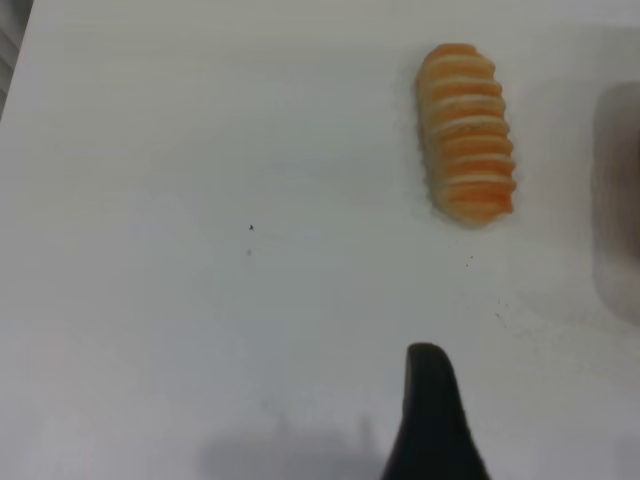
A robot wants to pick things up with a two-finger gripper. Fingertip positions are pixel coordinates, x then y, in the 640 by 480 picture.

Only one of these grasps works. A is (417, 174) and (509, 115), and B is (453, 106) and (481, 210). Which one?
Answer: A

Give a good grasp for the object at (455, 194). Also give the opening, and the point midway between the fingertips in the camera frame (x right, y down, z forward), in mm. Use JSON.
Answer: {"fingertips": [[410, 143], [515, 135]], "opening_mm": 82, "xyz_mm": [106, -84, 479]}

